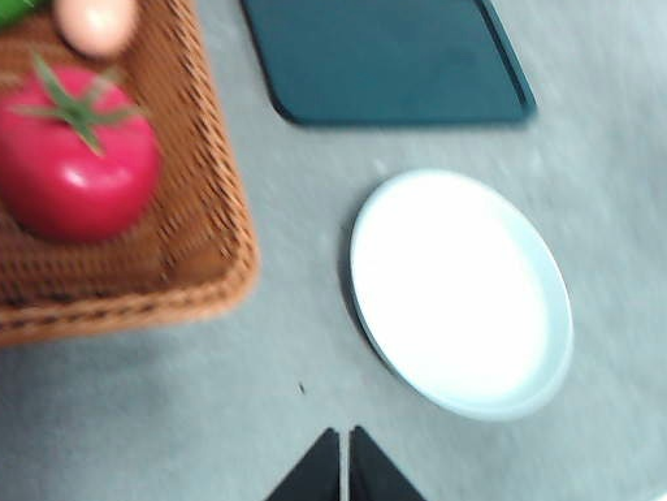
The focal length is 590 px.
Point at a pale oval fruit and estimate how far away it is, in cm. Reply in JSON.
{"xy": [95, 16], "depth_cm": 33.7}
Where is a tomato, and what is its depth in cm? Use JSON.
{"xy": [69, 151], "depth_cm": 25.9}
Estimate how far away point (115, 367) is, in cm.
31.3
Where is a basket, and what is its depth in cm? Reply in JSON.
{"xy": [199, 250], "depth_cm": 31.7}
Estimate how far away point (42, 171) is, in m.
0.26
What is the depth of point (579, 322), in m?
0.48
